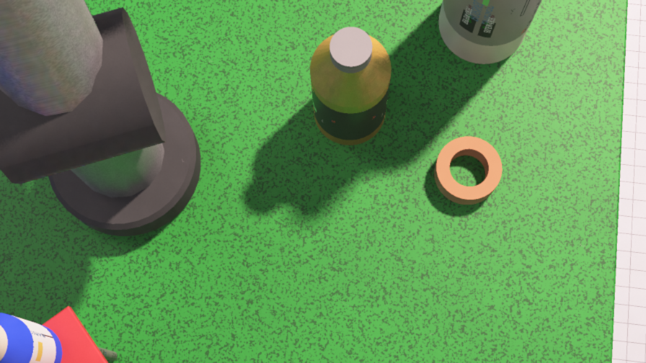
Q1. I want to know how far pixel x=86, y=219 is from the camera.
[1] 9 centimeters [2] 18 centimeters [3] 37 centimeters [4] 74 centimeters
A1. [4] 74 centimeters

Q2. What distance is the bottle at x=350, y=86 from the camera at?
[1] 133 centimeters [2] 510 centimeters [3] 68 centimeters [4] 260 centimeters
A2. [3] 68 centimeters

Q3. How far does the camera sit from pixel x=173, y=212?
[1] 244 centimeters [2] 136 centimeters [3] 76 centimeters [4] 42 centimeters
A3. [3] 76 centimeters

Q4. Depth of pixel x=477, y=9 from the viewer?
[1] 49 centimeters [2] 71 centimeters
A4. [2] 71 centimeters

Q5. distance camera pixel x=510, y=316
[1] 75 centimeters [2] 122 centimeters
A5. [1] 75 centimeters

